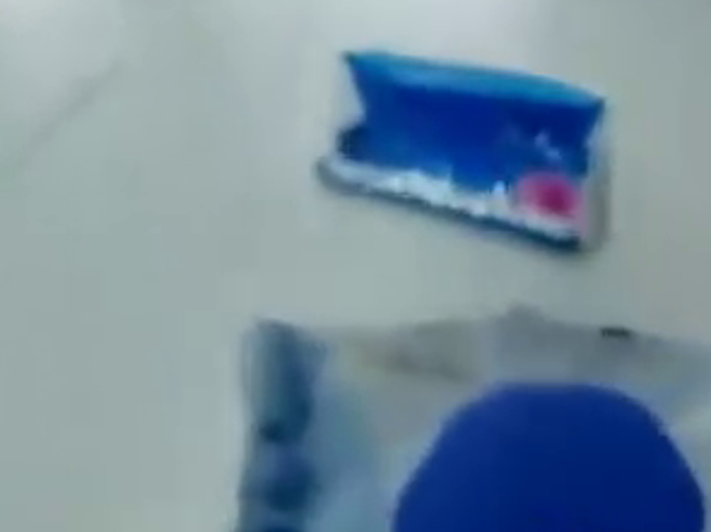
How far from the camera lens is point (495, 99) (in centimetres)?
23.3

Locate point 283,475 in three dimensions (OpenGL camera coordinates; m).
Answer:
(-0.021, -0.063, -0.143)

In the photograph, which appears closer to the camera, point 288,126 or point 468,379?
point 468,379

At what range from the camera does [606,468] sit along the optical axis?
14.5cm

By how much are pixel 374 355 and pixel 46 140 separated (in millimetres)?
269

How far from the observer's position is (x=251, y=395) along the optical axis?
152 mm

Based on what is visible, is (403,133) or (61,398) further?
(403,133)

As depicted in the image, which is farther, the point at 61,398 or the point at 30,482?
the point at 61,398

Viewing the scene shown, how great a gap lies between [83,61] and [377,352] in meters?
0.370

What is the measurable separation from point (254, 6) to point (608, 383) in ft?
1.332

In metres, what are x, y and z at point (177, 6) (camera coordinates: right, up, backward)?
(-0.164, 0.258, -0.430)

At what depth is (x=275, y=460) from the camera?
145mm

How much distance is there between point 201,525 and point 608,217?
0.226 metres

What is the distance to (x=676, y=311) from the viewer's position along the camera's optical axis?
19.8 centimetres

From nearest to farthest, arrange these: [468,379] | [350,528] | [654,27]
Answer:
[350,528], [468,379], [654,27]

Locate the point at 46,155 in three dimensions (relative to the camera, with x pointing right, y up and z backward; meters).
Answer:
(-0.194, 0.078, -0.281)

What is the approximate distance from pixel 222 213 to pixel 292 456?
12.9cm

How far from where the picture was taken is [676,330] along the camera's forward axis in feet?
0.631

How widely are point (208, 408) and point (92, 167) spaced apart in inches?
6.94

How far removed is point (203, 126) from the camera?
0.286 metres

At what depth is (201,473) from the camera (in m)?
0.158

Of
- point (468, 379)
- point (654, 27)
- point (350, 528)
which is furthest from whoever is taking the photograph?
point (654, 27)

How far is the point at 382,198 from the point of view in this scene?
0.789 feet
